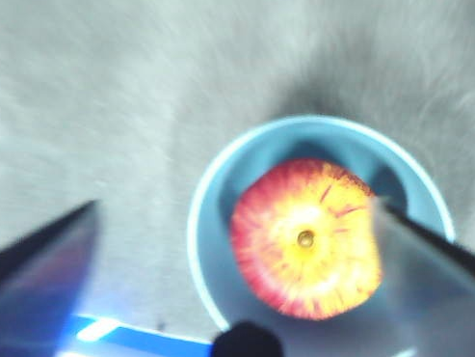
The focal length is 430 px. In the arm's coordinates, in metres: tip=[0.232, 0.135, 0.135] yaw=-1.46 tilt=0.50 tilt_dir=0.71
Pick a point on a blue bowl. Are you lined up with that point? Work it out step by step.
Blue bowl: pixel (342, 142)
Going straight down, the gripper lands at: (279, 190)
Error right in the image ~ 0.025 m
Error up in the image ~ 0.022 m
Image right, in the arm's axes = (cos(yaw), sin(yaw)) = (cos(-1.46), sin(-1.46)) = (0.111, -0.994)
Image up, in the arm's axes = (-sin(yaw), cos(yaw)) = (0.994, 0.111)
Move = error right * image right + error up * image up = 0.025 * (0.111, -0.994) + 0.022 * (0.994, 0.111) = (0.025, -0.022) m
Goal = tip + move = (0.232, 0.135) + (0.025, -0.022) = (0.257, 0.113) m
Length of the move = sqrt(0.025**2 + (-0.022)**2) = 0.033 m
Lined up (within 0.02 m)? 0.033 >= 0.02, so no
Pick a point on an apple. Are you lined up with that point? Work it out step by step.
Apple: pixel (302, 233)
Going straight down, the gripper lands at: (279, 190)
Error right in the image ~ 0.010 m
Error up in the image ~ -0.019 m
Image right, in the arm's axes = (cos(yaw), sin(yaw)) = (cos(-1.46), sin(-1.46)) = (0.111, -0.994)
Image up, in the arm's axes = (-sin(yaw), cos(yaw)) = (0.994, 0.111)
Move = error right * image right + error up * image up = 0.010 * (0.111, -0.994) + (-0.019) * (0.994, 0.111) = (-0.018, -0.012) m
Goal = tip + move = (0.232, 0.135) + (-0.018, -0.012) = (0.214, 0.123) m
Length of the move = sqrt((-0.018)**2 + (-0.012)**2) = 0.022 m
Lined up (within 0.02 m)? 0.022 >= 0.02, so no
